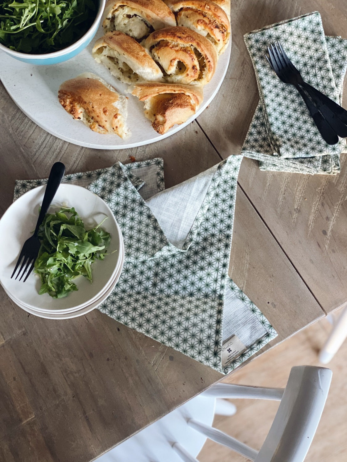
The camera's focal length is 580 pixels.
* **real length of the baked bread roll at pixel (167, 103):** 12 cm.
* **the baked bread roll at pixel (167, 103) width:** 8 cm.
* **direct distance the folded napkin at pixel (179, 261)–the green salad at pixel (67, 251):** 19 cm.
* **the green salad at pixel (67, 251) breadth:** 12 cm.
* **the folded napkin at pixel (179, 261) est. width:** 25 cm.
* **the white ceramic bowl at pixel (78, 311) distance to camera:** 88 cm.
